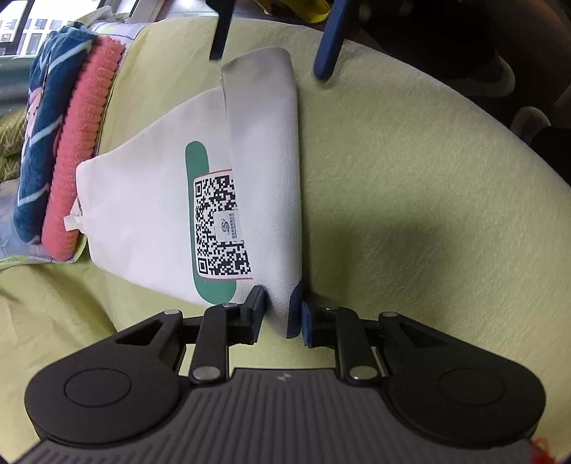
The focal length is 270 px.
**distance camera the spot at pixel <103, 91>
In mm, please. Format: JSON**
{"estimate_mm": 347}

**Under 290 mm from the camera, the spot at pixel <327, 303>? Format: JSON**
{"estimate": true}

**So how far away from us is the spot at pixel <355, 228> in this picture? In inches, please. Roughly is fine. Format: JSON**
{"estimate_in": 5}

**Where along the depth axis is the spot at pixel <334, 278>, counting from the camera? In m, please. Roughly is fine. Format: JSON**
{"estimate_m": 0.14}

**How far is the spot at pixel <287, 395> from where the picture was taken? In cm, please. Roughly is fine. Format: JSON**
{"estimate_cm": 5}

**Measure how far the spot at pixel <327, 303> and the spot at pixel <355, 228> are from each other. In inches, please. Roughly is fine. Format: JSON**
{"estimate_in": 2}

